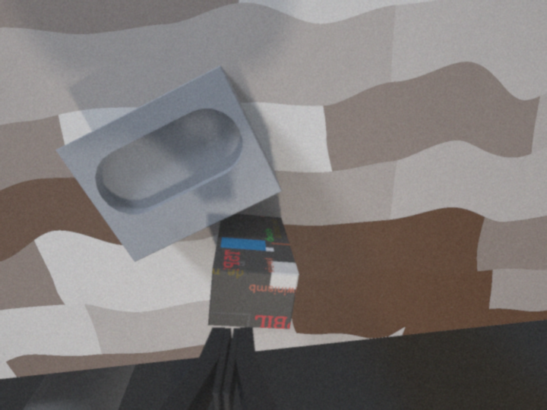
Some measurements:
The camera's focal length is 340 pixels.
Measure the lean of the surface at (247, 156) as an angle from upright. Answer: 90°
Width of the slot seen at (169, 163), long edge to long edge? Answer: 3.6 cm
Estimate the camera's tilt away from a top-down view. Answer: 19°
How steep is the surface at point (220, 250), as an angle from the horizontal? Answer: 90°
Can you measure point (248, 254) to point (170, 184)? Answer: 6.0 cm
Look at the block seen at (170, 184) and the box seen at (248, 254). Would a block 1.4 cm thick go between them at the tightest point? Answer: no
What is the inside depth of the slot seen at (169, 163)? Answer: 1.0 cm
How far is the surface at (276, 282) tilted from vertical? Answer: 90°
